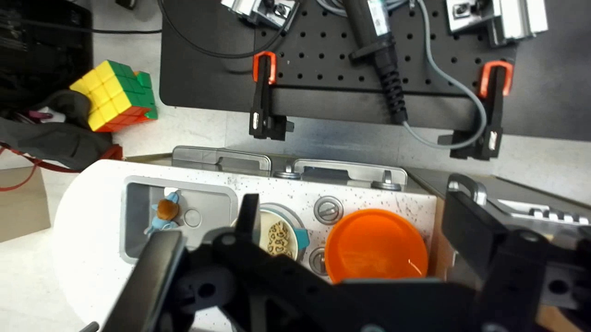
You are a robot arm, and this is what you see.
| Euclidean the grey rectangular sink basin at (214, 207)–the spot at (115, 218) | 19.6 centimeters |
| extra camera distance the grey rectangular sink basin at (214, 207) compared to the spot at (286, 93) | 29.2 centimeters |
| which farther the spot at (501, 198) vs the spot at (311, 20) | the spot at (501, 198) |
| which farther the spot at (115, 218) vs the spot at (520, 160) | the spot at (520, 160) |
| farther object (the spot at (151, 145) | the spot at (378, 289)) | the spot at (151, 145) |
